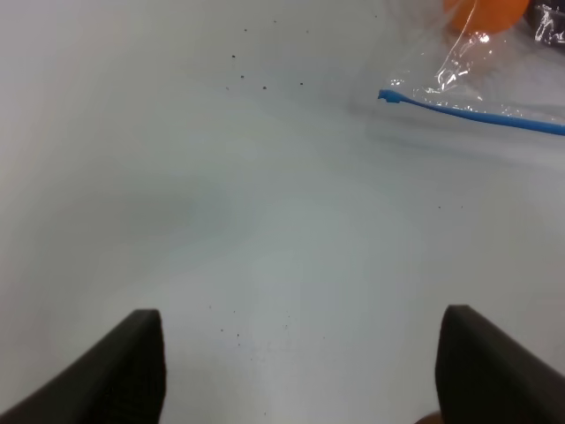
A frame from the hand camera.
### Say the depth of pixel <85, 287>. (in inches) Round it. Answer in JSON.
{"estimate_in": 14}

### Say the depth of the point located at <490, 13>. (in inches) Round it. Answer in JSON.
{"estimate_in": 20}

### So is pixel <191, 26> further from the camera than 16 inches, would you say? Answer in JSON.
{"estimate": true}

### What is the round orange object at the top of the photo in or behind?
Clear, shiny plastic

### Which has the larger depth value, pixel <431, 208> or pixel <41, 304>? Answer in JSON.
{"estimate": "pixel <431, 208>"}

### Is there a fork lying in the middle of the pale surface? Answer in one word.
No

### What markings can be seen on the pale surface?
It has small dark specks scattered across it.

